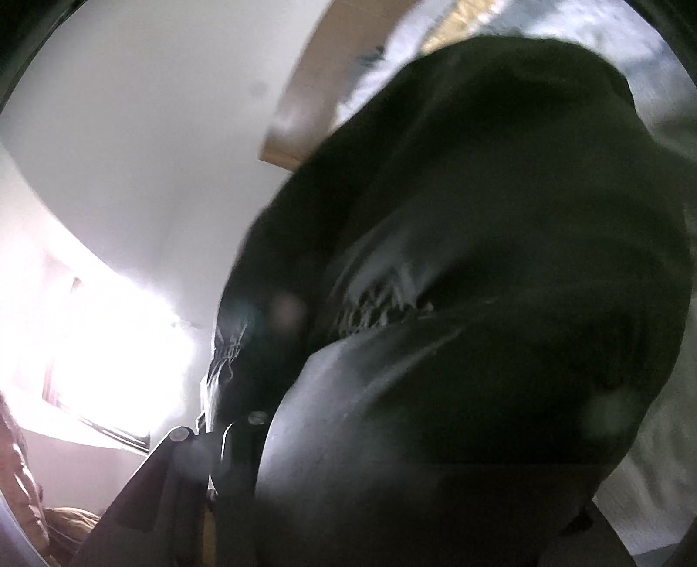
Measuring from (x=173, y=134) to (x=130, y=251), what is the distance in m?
0.882

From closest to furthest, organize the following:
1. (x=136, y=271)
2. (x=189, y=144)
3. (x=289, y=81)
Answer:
(x=289, y=81) → (x=189, y=144) → (x=136, y=271)

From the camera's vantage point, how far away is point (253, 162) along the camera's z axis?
1540 mm

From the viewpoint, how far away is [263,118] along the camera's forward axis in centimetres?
128.7

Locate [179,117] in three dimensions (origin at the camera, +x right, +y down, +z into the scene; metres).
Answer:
(-1.061, -1.094, 1.066)

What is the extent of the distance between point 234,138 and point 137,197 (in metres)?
0.812

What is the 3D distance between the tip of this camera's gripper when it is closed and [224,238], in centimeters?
186.9

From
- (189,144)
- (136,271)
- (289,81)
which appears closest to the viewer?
(289,81)

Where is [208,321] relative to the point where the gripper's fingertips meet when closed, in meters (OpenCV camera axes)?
(-1.052, 0.120, 1.563)

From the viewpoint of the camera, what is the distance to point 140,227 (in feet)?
4.584

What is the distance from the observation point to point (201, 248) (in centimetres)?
162.9

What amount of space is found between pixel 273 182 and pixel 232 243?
51.8cm

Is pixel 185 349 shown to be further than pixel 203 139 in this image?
Yes

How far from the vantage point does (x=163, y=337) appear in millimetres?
1585

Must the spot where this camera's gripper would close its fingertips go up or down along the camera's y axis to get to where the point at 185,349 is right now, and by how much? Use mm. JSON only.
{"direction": "down", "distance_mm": 327}

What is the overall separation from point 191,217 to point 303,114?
3.366 feet

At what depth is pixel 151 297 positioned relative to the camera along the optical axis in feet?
5.035

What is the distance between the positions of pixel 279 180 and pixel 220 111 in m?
0.688

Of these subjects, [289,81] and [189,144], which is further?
[189,144]

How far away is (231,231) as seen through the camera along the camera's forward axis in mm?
1703

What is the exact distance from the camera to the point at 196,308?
1659mm

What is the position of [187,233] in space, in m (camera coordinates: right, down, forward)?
(-1.181, -0.460, 1.569)

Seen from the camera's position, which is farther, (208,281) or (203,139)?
(208,281)

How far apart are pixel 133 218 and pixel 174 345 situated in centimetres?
98.7

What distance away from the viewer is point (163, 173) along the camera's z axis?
1293mm

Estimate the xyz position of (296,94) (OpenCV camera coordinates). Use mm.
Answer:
(-331, -1135, 1145)
